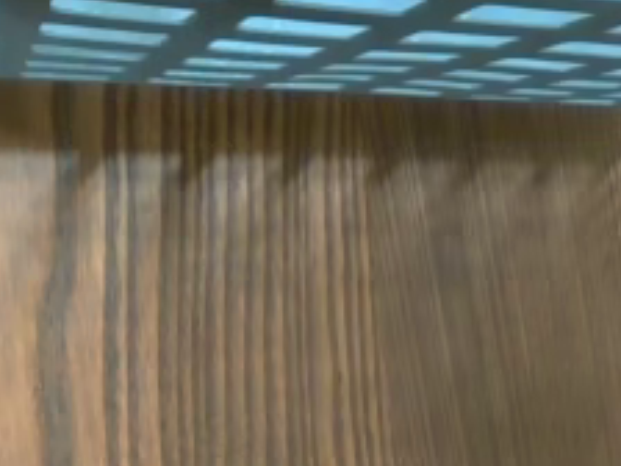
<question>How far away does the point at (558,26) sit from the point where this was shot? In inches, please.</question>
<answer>About 7.7 in</answer>
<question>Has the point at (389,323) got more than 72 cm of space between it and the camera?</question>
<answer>No</answer>
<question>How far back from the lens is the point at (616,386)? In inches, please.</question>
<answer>About 14.9 in</answer>
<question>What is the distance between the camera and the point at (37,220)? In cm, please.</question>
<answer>About 30.0 cm</answer>
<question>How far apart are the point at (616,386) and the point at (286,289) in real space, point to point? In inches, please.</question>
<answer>About 6.0 in</answer>
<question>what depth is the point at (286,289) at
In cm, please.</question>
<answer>About 33.0 cm</answer>
